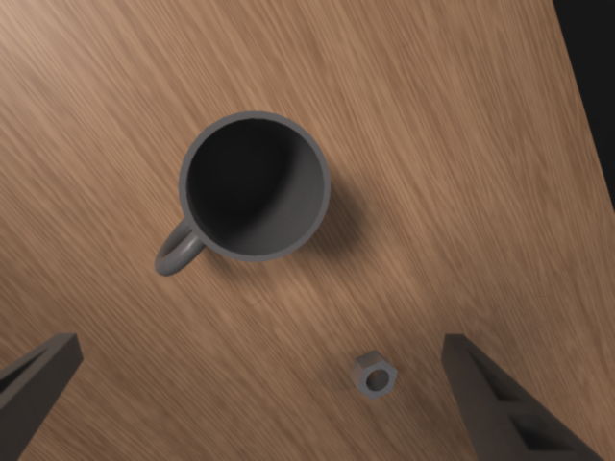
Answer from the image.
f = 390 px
Question: 5.3 inches: is the mug at (x=248, y=191) farther than that from the camera? (Y/N)
Answer: Y

Question: the depth at pixel (x=446, y=169) (inches)? Just the number.
Answer: 12.3

Question: Which one is farther, camera-wise: pixel (x=474, y=328) or pixel (x=336, y=233)?
Answer: pixel (x=474, y=328)

Question: How far does the nut at (x=379, y=380) sit from pixel (x=474, y=328) (inches)? Just the number.
Answer: 4.0

Question: The nut at (x=379, y=380) is how far from the camera (inches)? Just the number.
Answer: 13.3

Question: Distance from camera to pixel (x=455, y=431) minus distance to pixel (x=269, y=237): what is it (inches)? Just the number.
Answer: 7.1

